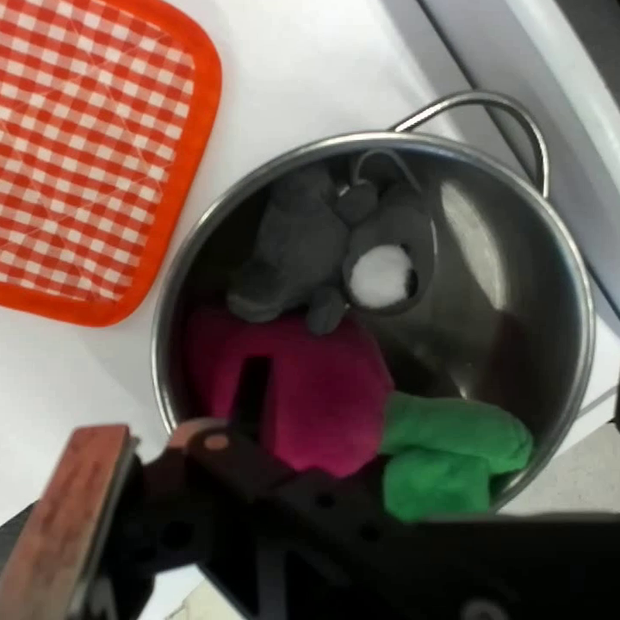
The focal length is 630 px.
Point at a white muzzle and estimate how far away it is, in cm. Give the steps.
Position in the image: (379, 275)
Opposite edges: (348, 277), (411, 277)
Size in pixels = 411 - 348 = 63 px
Actual size: about 2.0 cm
Distance = focal length * actual size / size in pixels = 630 * 2.0 / 63 = 20.0 cm
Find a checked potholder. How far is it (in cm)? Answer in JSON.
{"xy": [18, 155], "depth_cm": 20.5}
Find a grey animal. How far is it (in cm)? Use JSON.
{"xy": [301, 245], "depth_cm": 19.1}
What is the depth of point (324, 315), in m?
0.191
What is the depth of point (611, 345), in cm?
24.7
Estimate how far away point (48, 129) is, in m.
0.202
